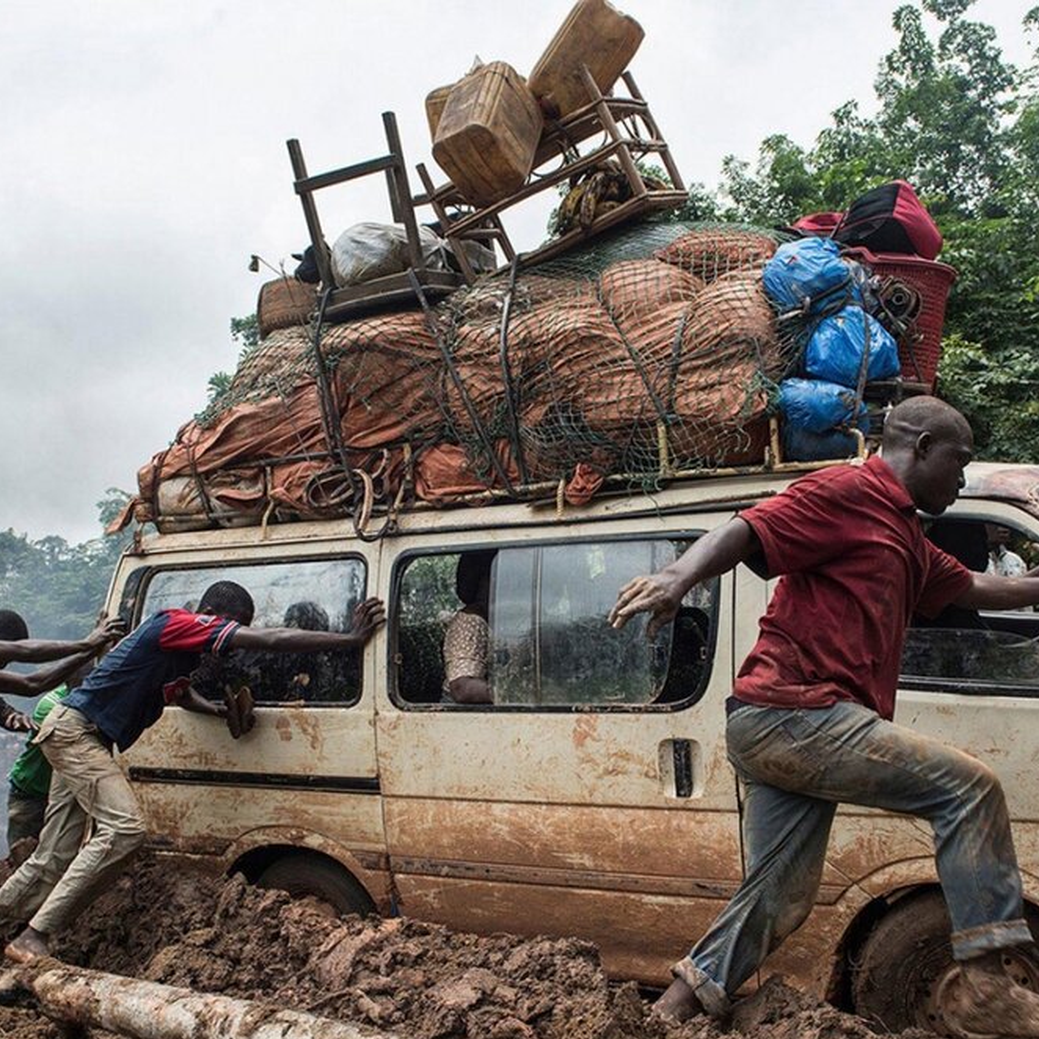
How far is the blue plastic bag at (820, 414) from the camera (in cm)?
397.3
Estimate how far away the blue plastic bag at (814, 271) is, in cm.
412.1
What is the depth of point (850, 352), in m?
4.020
